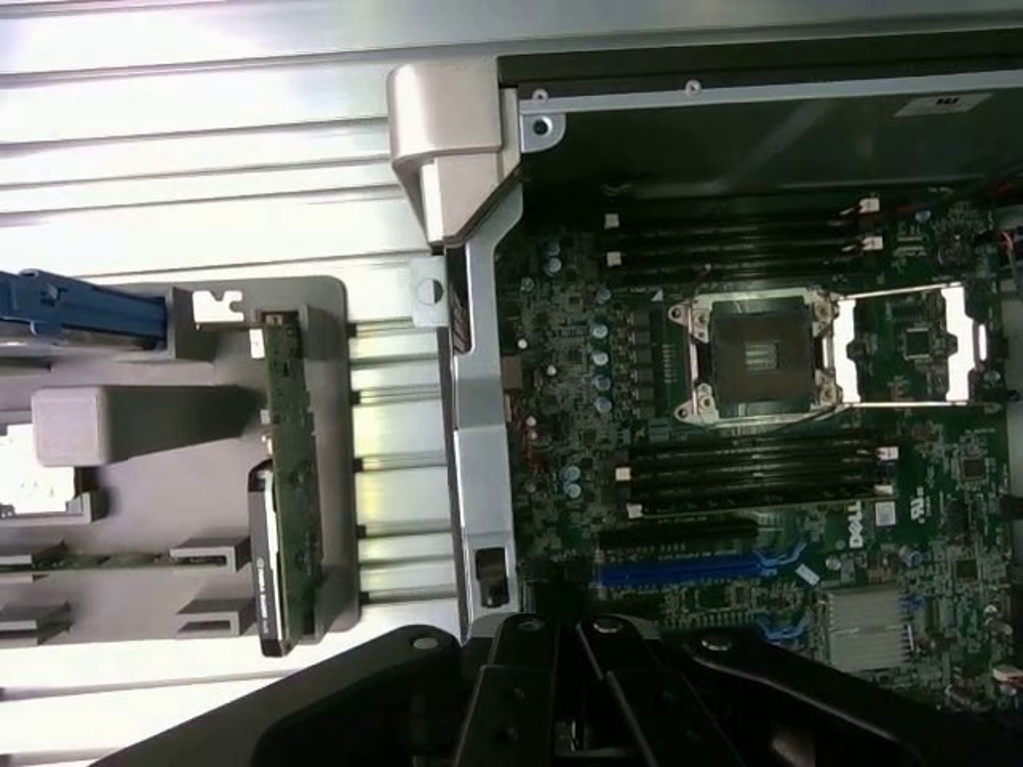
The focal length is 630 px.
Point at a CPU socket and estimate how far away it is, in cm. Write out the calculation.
Location: (761, 352)
Edge pixels: (687, 361), (831, 352)
Size in pixels = √((831 - 687)² + (361 - 352)²) = 144 px
Real size ≈ 8.1 cm
Distance from the camera = focal length × real size / size in pixels = 630 × 8.1 / 144 = 35.4 cm
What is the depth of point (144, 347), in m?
0.321
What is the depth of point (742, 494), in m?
0.353
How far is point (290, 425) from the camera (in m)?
0.308
